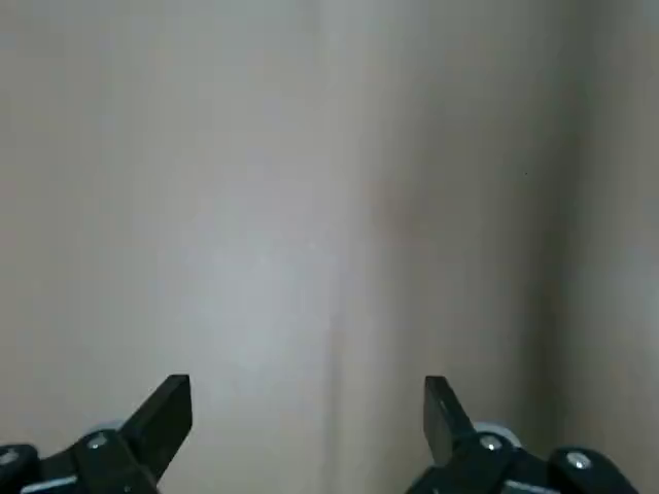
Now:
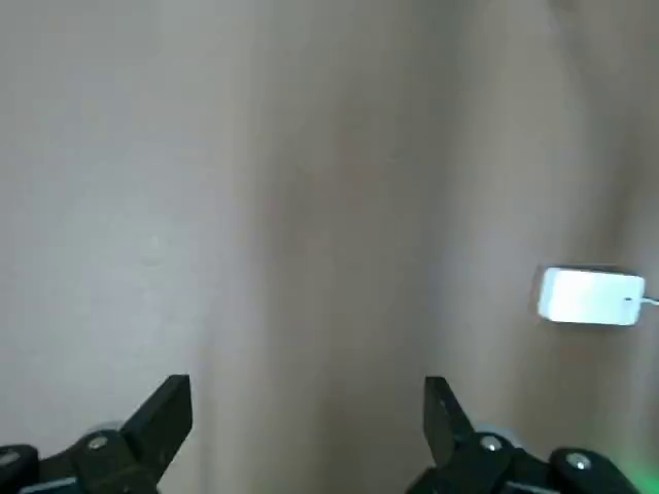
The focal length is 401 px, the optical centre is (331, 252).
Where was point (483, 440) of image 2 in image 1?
on the gripper
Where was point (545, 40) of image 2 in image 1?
out of view
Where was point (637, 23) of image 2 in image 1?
out of view
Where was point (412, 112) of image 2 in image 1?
[542, 132]
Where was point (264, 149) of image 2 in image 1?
[403, 170]
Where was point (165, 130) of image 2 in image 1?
[322, 155]
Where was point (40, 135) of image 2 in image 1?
[230, 162]
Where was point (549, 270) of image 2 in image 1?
out of view
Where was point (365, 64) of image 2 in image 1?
[497, 91]
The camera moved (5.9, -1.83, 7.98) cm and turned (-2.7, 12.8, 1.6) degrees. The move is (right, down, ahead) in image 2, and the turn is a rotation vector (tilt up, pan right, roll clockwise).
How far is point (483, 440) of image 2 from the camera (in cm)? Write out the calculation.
Match in image 1: it moves with the camera, so can't triangulate
Estimated depth ~ 9.6 cm
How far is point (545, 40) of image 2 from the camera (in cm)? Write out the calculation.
Match in image 1: out of view, so can't triangulate
Estimated depth ~ 60.4 cm
